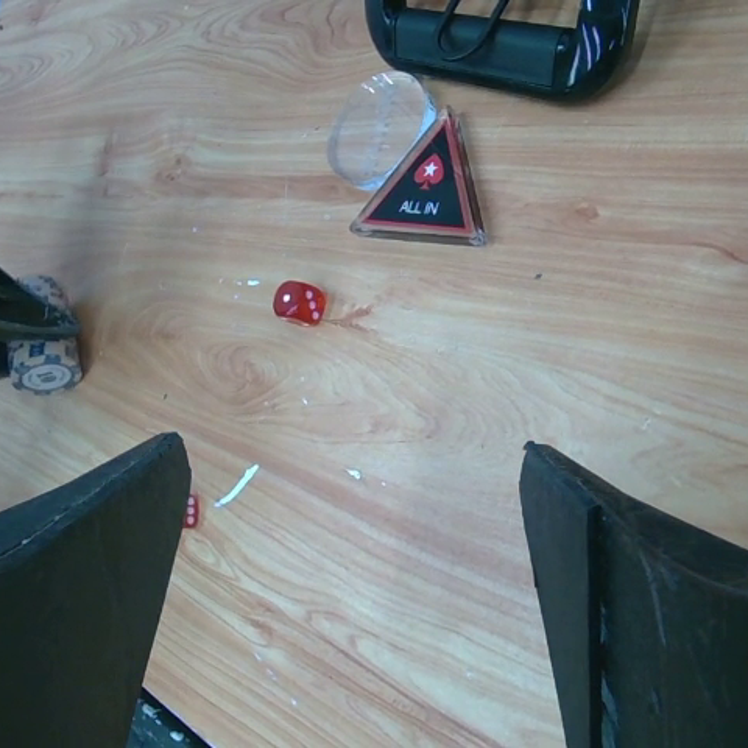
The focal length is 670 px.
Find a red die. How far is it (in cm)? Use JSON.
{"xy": [299, 299], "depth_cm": 30.9}
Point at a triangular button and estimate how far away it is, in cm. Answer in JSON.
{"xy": [424, 209], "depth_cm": 28.9}
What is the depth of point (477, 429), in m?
0.26
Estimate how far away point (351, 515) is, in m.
0.28
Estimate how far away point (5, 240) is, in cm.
54.4
